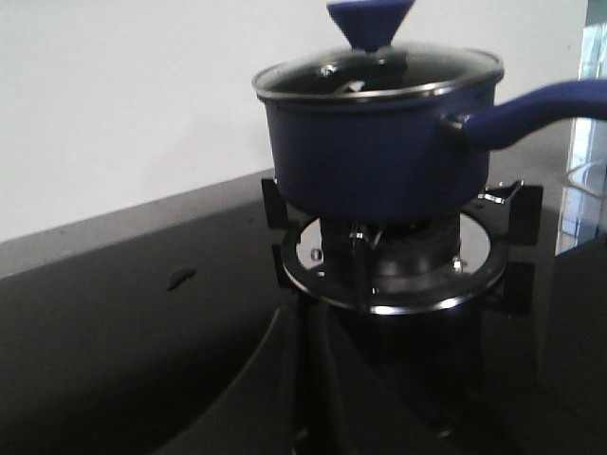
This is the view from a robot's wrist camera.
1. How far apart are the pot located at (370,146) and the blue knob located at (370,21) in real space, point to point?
8.6 centimetres.
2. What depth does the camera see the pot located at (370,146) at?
26.6 centimetres.
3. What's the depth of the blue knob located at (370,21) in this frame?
29.3 centimetres.
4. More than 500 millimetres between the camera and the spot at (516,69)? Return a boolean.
True
